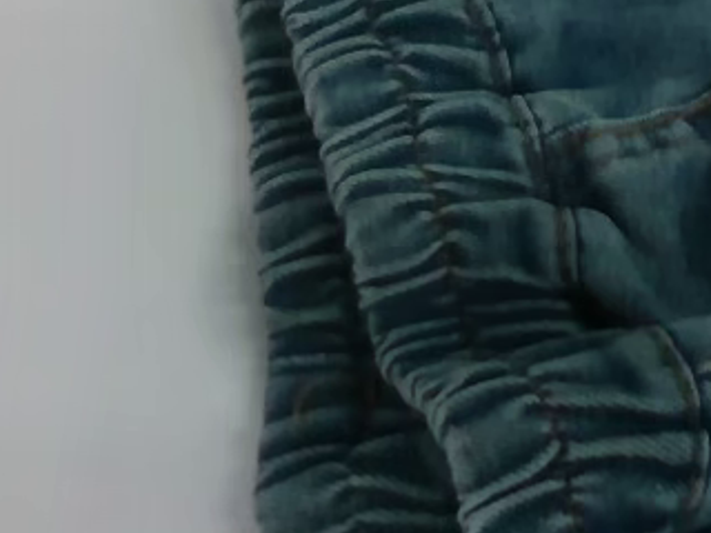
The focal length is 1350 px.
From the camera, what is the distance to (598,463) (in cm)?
29.0

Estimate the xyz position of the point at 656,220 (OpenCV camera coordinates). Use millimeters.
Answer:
(73, -11, 326)

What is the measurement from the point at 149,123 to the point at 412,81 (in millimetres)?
70

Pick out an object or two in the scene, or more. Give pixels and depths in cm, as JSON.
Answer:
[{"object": "gathered waistband", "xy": [429, 385], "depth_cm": 29.9}]

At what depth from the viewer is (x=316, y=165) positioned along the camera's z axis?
0.335m

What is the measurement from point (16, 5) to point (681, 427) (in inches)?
8.05

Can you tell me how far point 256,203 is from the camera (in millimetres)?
334

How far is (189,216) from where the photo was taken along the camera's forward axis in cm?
34.0

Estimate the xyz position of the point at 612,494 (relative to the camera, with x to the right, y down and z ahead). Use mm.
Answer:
(55, 49, 289)

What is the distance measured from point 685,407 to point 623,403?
0.048 ft

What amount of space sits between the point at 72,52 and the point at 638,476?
0.599ft

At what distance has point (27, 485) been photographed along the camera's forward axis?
0.314 m

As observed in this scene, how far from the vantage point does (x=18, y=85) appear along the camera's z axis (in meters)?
0.355

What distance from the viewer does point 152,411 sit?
320 millimetres

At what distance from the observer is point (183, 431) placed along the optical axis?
12.54 inches
